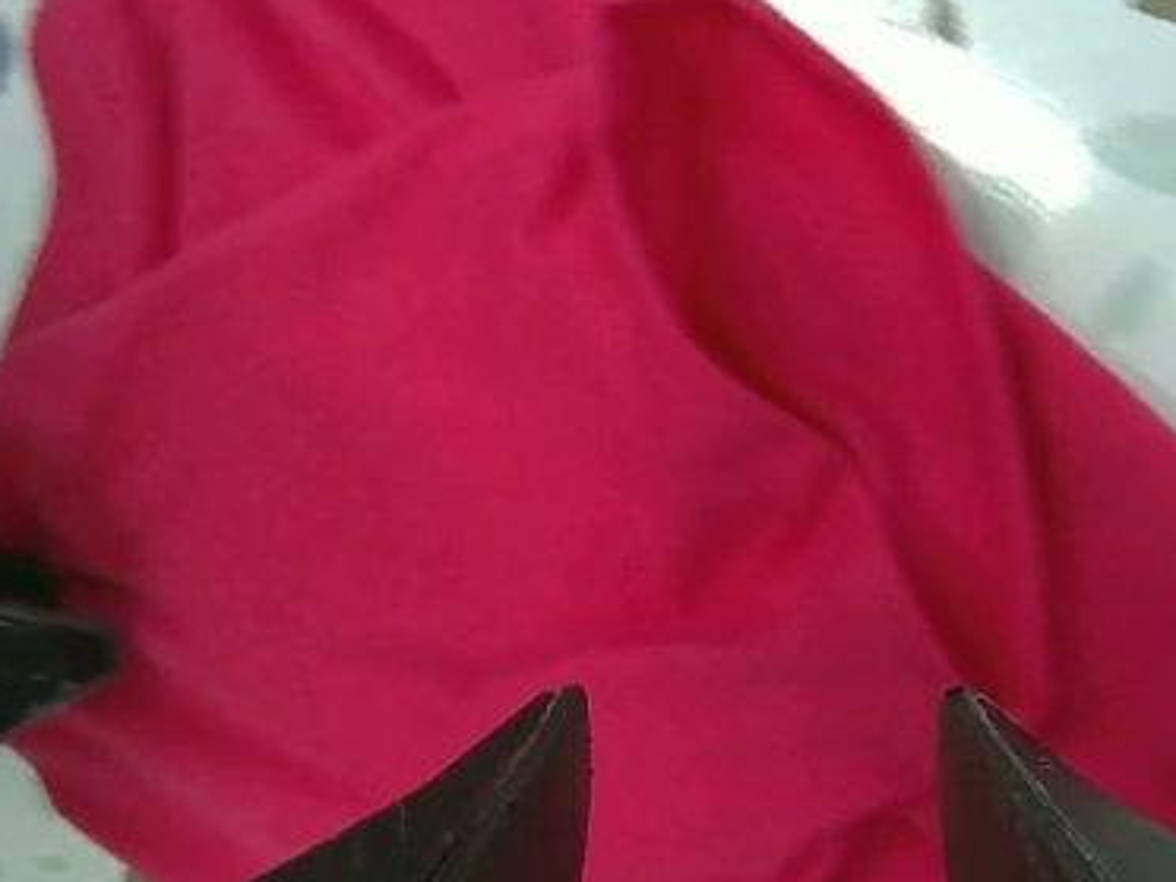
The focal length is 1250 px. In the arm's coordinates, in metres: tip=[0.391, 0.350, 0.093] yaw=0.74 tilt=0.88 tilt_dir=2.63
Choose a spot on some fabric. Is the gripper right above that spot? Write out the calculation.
Fabric: at (504, 333)
Spot straight below the gripper: (901, 657)
Error right in the image ~ -0.076 m
Error up in the image ~ 0.057 m
Image right, in the arm's axes = (cos(yaw), sin(yaw)) = (cos(0.74), sin(0.74)) = (0.738, 0.674)
Image up, in the arm's axes = (-sin(yaw), cos(yaw)) = (-0.674, 0.738)
Move = error right * image right + error up * image up = -0.076 * (0.738, 0.674) + 0.057 * (-0.674, 0.738) = (-0.095, -0.009) m
Goal = tip + move = (0.391, 0.350) + (-0.095, -0.009) = (0.296, 0.341) m
Distance to move = sqrt((-0.095)**2 + (-0.009)**2) = 0.095 m
Lined up (within 0.02 m)? 0.095 >= 0.02, so no
